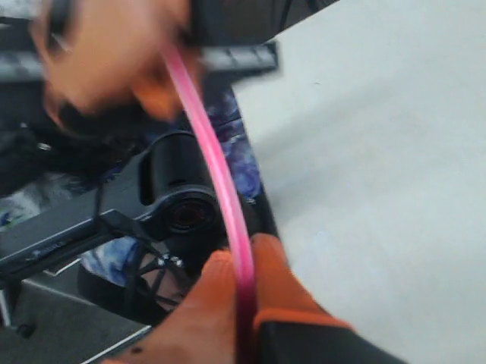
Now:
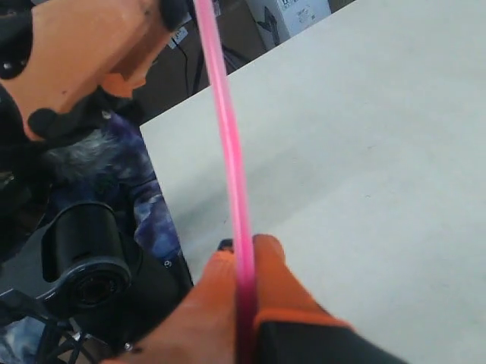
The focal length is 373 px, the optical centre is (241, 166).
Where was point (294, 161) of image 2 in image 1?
[392, 103]
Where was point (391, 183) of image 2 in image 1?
out of view
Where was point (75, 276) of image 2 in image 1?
[169, 202]
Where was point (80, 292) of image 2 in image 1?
[174, 217]
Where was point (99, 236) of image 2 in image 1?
[192, 166]
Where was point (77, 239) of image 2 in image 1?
[172, 166]
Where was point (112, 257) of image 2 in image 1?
[204, 187]
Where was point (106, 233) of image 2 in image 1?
[198, 164]
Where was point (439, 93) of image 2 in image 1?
out of view
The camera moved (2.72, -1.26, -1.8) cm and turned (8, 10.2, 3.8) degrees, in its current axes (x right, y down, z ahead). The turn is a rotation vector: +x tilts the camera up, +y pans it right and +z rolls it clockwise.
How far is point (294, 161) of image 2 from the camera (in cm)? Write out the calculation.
Match in image 1: (392, 103)
Lens distortion: small
Corrected for the turn = (392, 103) rotated by (-8, -10.2, -3.8) degrees = (315, 151)
Parallax in x = 315 − 294 = 21 px
Pixels from centre = 315 − 241 = 74 px
Depth = (focal length × move right − pixels from centre × move ahead) ÷ parallax = (373 × 2.72 − 74 × (-1.8)) ÷ 21 = (1014.56 − (-133.2)) ÷ 21 = 1147.76 ÷ 21 = 54.7 cm
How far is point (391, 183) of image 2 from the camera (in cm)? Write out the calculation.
Match in image 1: out of view, so can't triangulate
Estimated depth ≈ 46.1 cm
